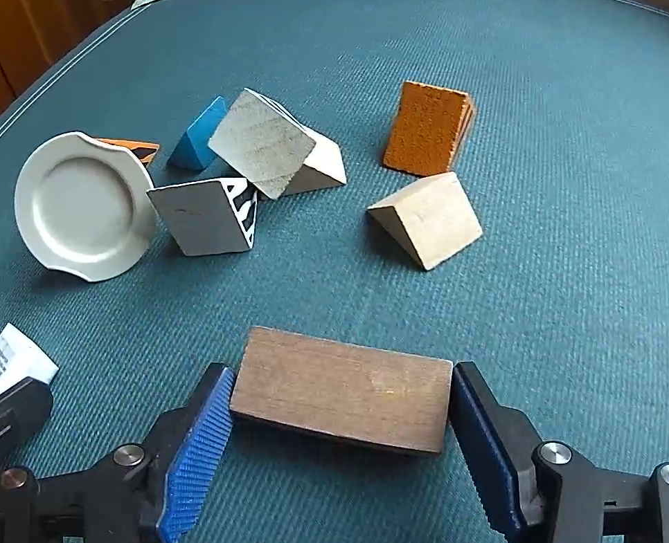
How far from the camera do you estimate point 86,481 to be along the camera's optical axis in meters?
0.065

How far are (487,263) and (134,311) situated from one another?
140 mm

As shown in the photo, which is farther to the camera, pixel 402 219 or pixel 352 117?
pixel 352 117

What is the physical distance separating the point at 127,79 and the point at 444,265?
0.936ft

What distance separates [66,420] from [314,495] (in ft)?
0.325

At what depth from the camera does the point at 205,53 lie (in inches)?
11.31

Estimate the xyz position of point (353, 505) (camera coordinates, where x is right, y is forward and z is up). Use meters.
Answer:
(0.005, 0.111, -0.068)

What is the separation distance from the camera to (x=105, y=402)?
137mm

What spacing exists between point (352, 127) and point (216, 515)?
7.15 inches

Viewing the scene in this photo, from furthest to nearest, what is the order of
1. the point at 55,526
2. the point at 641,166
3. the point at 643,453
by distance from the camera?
the point at 641,166
the point at 643,453
the point at 55,526

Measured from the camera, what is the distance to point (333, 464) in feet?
0.390

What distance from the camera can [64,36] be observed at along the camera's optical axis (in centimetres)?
77.3

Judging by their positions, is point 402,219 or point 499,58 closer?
point 402,219

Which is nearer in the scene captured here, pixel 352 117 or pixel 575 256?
pixel 575 256

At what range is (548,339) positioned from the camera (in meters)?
0.132

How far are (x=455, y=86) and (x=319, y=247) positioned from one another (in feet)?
0.438

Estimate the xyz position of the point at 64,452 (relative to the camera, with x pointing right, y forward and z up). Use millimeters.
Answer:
(-102, 126, -69)

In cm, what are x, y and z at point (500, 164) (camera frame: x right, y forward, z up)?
(7.6, 18.1, 4.9)

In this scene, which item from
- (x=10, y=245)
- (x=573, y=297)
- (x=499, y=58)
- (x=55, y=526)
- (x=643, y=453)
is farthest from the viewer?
(x=499, y=58)

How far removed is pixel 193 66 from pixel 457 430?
0.959 feet

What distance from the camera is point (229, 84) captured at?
25.1 centimetres

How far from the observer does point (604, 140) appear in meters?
0.184

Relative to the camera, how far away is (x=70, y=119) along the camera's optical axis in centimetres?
26.6
